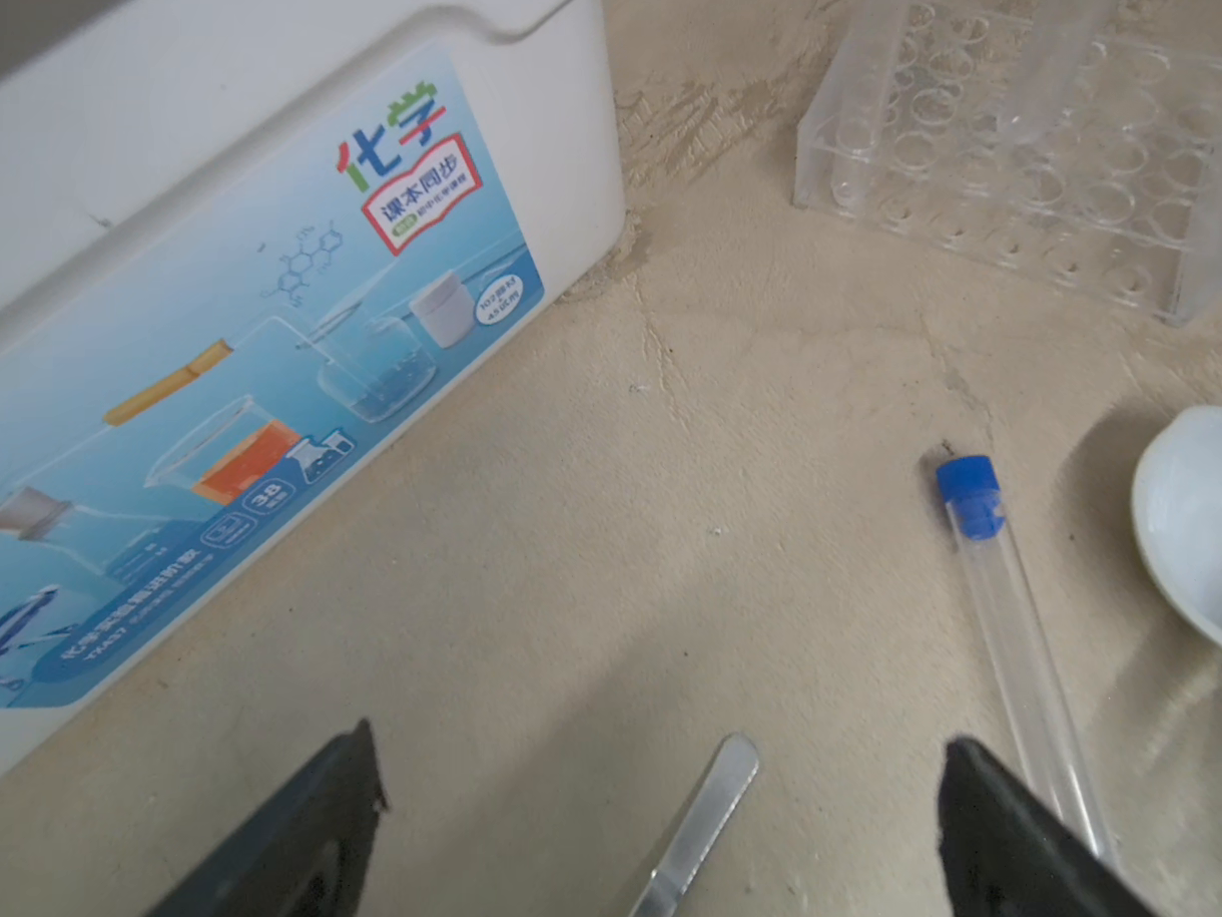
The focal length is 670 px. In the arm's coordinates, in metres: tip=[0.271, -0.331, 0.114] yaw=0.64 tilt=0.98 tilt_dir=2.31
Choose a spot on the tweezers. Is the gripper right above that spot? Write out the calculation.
Tweezers: pixel (679, 862)
Where the gripper would land: (703, 786)
Gap right in the picture ≈ -0.007 m
Gap up in the picture ≈ -0.016 m
Picture right, in the arm's axes = (cos(yaw), sin(yaw)) = (cos(0.64), sin(0.64)) = (0.802, 0.597)
Picture up, in the arm's axes = (-sin(yaw), cos(yaw)) = (-0.597, 0.802)
Move = gap right · picture right + gap up · picture up = -0.007 · (0.802, 0.597) + (-0.016) · (-0.597, 0.802) = (0.004, -0.017) m
Target = tip + move = (0.271, -0.331) + (0.004, -0.017) = (0.275, -0.348) m
Distance to move = √(0.004² + (-0.017)²) = 0.017 m
Lined up (within 0.02 m)? 0.017 < 0.02, so yes
